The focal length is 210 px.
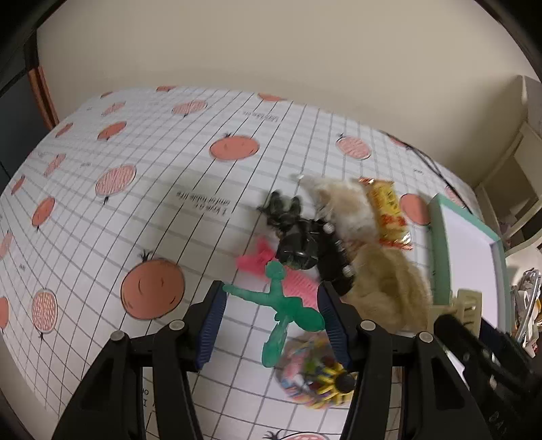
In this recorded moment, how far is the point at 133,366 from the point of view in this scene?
0.057 m

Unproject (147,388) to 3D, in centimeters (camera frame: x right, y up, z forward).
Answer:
(-11.0, -13.9, 12.2)

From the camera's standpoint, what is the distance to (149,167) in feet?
0.816

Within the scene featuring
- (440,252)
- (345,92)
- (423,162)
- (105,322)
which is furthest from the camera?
(345,92)

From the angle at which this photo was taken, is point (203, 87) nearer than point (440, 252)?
No

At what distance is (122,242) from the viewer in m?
0.189

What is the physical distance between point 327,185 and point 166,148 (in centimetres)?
23.9

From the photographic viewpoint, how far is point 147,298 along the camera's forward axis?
0.543 feet

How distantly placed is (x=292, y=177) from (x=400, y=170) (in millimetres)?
215

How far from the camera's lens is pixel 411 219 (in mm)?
251

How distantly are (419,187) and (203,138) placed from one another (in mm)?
374

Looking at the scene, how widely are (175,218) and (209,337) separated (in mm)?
163

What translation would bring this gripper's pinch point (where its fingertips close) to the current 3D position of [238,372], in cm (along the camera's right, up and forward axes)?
(-2.6, -8.2, 1.4)

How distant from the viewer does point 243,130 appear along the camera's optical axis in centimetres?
30.6

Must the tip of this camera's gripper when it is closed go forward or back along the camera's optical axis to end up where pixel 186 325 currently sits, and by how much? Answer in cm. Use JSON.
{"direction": "back", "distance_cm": 5.3}

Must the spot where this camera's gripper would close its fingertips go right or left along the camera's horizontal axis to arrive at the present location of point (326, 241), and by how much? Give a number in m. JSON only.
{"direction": "right", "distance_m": 0.051}

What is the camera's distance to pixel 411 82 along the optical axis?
0.290 metres

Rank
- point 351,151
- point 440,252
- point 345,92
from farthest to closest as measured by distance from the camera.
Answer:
point 345,92
point 351,151
point 440,252

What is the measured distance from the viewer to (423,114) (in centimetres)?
33.5

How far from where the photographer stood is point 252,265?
173 mm

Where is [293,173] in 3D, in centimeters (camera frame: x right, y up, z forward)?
(3.0, 7.7, 26.4)

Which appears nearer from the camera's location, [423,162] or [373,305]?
[373,305]

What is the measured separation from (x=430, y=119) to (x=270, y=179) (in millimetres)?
447

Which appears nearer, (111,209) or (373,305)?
(373,305)

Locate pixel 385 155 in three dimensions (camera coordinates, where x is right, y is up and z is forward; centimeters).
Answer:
(21.3, 14.2, 32.2)

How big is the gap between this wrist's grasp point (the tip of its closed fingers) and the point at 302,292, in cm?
4.4

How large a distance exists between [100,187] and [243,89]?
0.409m
